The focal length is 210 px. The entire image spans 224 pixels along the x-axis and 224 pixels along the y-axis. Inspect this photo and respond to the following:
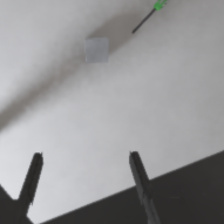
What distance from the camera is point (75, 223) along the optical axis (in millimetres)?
1807

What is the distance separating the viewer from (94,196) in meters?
0.600

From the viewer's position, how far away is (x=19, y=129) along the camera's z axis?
485 mm

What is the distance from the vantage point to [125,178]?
58.9 cm

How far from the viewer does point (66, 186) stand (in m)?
0.574

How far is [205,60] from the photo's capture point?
48.6 centimetres

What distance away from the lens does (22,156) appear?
0.516 metres

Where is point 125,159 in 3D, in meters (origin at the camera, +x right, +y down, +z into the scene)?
(0.028, 0.123, 0.563)

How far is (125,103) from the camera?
1.637 ft

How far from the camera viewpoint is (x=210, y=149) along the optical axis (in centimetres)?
58.6
